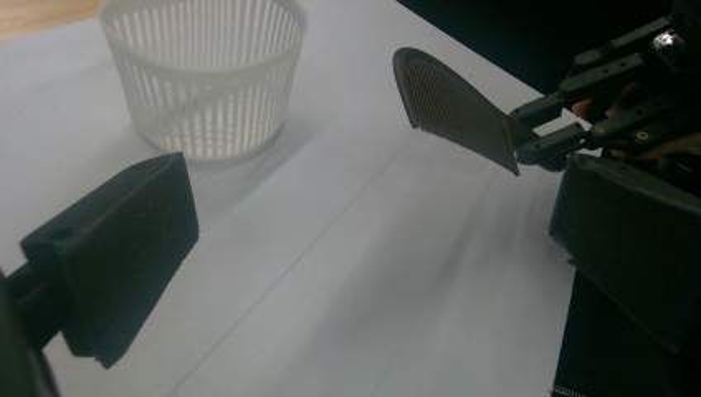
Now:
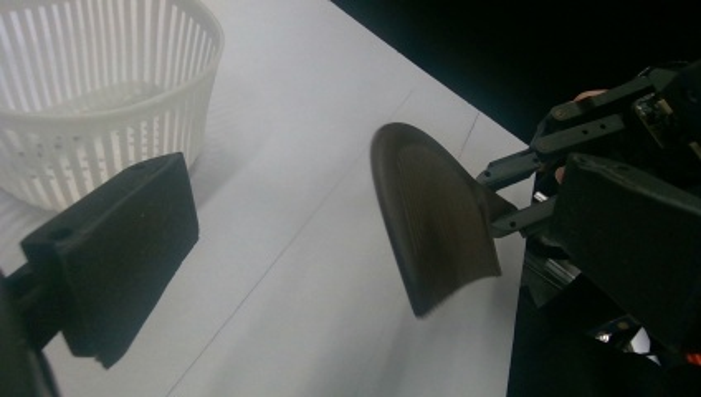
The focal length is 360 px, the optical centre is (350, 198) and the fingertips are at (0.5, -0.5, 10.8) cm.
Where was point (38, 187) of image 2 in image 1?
[168, 142]
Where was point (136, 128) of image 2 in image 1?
[237, 94]
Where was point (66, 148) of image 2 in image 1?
[188, 113]
